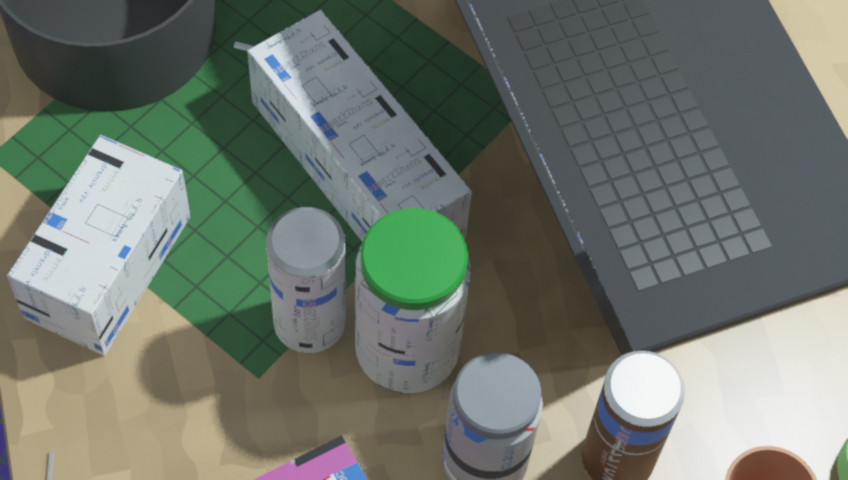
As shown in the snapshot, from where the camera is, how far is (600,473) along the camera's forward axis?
1.205 m

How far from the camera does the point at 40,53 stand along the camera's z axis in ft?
4.270

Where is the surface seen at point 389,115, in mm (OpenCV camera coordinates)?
(-26, -92, 1278)

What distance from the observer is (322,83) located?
1.289 metres

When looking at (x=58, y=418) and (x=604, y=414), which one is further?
(x=58, y=418)

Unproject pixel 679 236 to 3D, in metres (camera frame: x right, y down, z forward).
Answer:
(0.194, -0.003, 1.310)

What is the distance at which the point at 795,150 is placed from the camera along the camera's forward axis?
1.351 m

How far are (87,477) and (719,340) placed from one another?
472 millimetres

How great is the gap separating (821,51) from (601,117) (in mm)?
201

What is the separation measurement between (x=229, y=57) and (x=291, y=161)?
110 millimetres

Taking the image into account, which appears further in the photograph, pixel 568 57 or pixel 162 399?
pixel 568 57

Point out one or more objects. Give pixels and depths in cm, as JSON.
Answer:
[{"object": "jar", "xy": [491, 419], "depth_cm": 111.1}, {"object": "can", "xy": [307, 279], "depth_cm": 115.5}]

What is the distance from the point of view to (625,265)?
1298 mm

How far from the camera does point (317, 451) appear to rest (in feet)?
3.924

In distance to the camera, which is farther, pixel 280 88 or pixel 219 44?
pixel 219 44

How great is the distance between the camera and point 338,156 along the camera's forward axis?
126.0 centimetres

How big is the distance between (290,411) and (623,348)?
0.804 ft

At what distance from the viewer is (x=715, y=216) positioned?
1.320 m
